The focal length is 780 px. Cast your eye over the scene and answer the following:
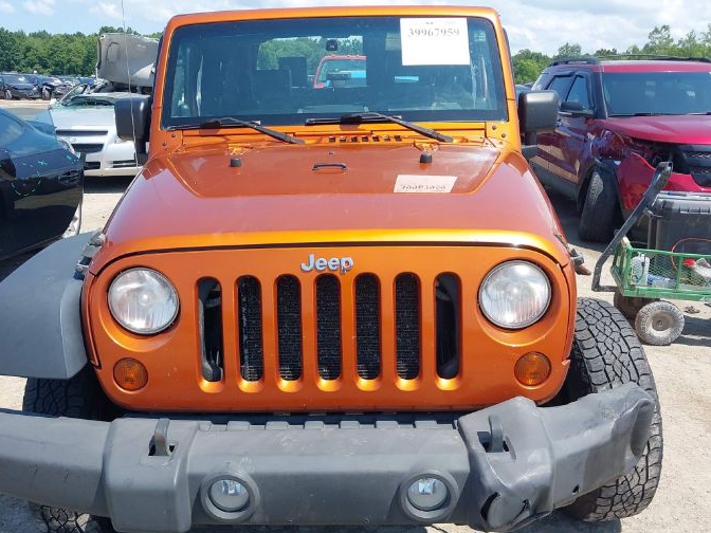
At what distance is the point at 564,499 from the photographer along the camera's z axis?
2.27 meters

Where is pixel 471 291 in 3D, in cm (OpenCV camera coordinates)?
(34, 7, 231)

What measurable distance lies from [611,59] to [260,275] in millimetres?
8231

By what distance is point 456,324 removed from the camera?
2.37 metres

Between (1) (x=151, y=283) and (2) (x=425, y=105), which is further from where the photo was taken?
(2) (x=425, y=105)

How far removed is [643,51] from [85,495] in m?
44.1

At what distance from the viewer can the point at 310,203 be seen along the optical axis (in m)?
2.48

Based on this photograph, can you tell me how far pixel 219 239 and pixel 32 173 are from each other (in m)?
4.49

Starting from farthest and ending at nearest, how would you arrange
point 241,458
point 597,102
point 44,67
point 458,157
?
1. point 44,67
2. point 597,102
3. point 458,157
4. point 241,458

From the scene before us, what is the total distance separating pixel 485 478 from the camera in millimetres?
2119

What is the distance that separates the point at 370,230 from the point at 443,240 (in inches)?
8.5

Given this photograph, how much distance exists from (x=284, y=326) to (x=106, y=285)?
1.80ft

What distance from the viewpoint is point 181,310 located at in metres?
2.30

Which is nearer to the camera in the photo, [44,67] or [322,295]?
[322,295]

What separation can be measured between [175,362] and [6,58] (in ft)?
276

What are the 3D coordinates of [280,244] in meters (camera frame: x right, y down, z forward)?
(-0.22, -0.06, 2.28)

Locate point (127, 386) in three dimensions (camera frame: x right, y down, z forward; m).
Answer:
(-0.70, 0.37, 2.39)

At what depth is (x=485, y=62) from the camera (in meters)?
3.67

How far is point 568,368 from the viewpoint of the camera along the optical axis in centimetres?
271

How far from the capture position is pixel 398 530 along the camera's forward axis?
3.10m

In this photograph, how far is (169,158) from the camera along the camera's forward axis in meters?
3.34

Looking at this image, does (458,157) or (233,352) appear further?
(458,157)

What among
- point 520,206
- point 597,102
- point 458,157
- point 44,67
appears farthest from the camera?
point 44,67
